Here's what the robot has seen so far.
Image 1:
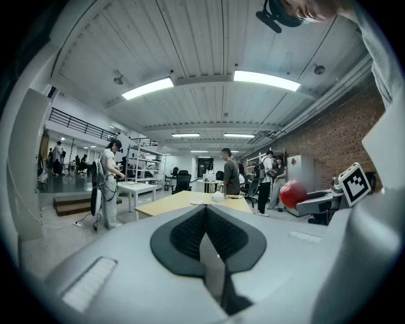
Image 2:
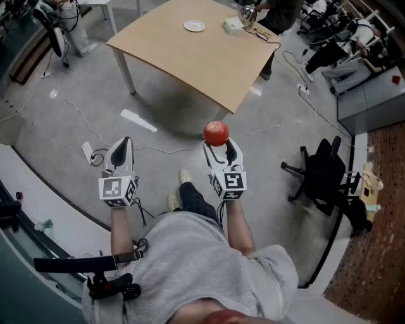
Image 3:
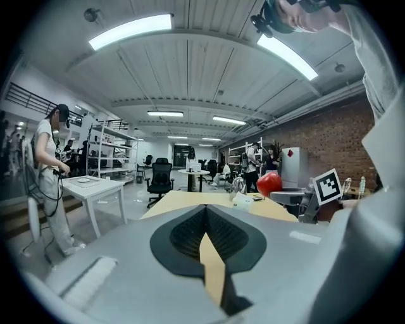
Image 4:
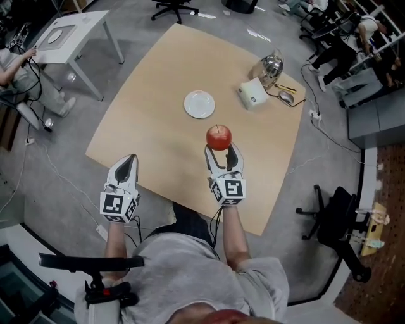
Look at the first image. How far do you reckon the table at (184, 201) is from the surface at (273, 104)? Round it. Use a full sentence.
The surface at (273, 104) lies at a distance from the table at (184, 201) of about 10 feet.
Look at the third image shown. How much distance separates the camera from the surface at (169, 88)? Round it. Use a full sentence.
From the lens, the surface at (169, 88) is about 7 feet away.
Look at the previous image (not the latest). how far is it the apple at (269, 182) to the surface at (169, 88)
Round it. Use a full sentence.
From the apple at (269, 182) to the surface at (169, 88) it is 9 feet.
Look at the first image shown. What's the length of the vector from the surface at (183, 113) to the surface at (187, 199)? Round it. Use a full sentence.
The 3D distance between the surface at (183, 113) and the surface at (187, 199) comes to 9 feet.
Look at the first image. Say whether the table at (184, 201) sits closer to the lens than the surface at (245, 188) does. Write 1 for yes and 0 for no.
1
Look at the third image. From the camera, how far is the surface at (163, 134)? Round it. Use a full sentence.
Measured from the camera, the surface at (163, 134) is 16 feet away.
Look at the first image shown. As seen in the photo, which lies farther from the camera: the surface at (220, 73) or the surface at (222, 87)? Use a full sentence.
Seen from the camera, of the surface at (220, 73) and the surface at (222, 87) the further one is the surface at (222, 87).
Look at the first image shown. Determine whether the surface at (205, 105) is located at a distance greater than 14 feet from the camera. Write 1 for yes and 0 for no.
0
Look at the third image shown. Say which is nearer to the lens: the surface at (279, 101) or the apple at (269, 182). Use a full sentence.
When the surface at (279, 101) and the apple at (269, 182) are compared by distance to the camera, the closer is the apple at (269, 182).
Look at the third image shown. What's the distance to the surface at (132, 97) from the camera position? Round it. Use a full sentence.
The depth at the surface at (132, 97) is 7 feet.
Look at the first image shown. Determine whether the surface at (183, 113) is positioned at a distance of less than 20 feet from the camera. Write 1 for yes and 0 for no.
1
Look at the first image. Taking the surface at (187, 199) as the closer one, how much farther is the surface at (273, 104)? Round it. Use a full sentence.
Along the optical axis, the surface at (273, 104) is offset behind the surface at (187, 199) by 3 feet.
